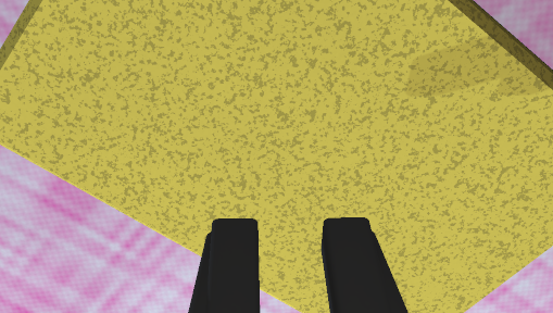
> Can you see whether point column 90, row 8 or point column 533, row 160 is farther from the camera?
Point column 533, row 160 is further.
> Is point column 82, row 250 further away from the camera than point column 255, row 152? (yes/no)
Yes.
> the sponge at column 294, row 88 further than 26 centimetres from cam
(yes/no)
No.
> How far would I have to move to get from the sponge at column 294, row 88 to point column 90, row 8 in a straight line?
Approximately 3.8 centimetres.
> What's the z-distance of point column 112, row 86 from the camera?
Point column 112, row 86 sits about 10.4 centimetres away.
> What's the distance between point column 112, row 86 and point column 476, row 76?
Straight line: 6.5 centimetres.
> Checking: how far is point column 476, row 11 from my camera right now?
Somewhere near 10.1 centimetres.
